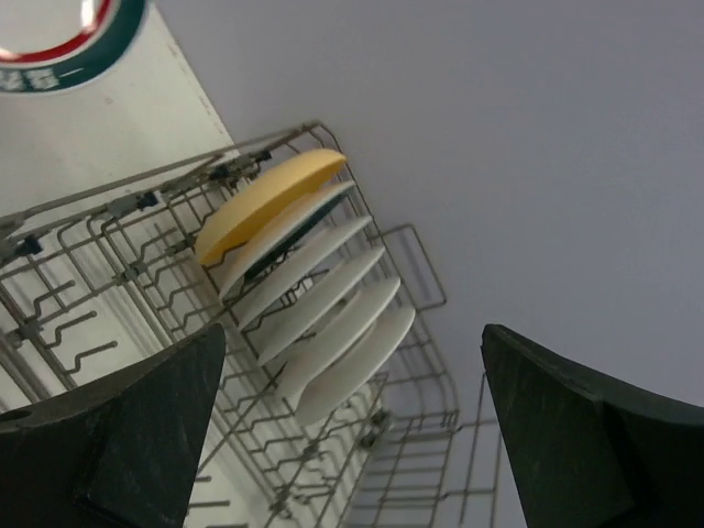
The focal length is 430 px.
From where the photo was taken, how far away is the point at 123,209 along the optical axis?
1.234ft

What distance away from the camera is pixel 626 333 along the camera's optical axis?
555 mm

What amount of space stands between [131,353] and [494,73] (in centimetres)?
48.5

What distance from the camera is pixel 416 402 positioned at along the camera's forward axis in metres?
0.735

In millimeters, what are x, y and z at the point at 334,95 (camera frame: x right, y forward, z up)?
(-29, 553, 220)

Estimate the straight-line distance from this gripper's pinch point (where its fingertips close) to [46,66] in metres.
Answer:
0.289

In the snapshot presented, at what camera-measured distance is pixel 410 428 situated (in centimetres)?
70.7

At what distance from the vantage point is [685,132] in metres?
0.437

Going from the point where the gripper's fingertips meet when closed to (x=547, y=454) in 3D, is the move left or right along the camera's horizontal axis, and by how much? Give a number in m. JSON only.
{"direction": "right", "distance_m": 0.046}

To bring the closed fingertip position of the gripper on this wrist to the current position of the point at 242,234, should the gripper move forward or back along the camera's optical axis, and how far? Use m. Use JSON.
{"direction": "forward", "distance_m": 0.256}

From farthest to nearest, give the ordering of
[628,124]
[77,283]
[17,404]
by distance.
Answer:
[628,124] → [77,283] → [17,404]

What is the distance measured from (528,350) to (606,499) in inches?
1.66

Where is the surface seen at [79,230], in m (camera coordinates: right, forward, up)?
(-0.272, 0.420, 0.036)

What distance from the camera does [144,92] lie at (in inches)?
20.79

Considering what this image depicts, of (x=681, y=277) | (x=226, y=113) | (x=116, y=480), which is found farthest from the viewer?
(x=226, y=113)

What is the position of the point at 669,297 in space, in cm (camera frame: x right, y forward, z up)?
(37.5, 51.4, -3.7)

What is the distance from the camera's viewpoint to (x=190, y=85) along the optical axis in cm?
59.6

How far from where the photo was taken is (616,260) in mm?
518

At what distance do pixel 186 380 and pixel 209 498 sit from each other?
1.361 feet

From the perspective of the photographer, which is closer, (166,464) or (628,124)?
(166,464)

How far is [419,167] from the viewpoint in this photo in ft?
1.827

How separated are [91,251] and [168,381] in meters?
0.389

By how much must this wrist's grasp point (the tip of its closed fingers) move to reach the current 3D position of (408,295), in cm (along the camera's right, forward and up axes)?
(7.9, 50.2, -1.9)

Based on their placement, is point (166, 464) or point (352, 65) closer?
point (166, 464)

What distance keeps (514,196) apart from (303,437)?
40.8 centimetres

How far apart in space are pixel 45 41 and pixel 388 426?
66.0 cm

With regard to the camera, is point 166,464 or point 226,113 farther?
point 226,113
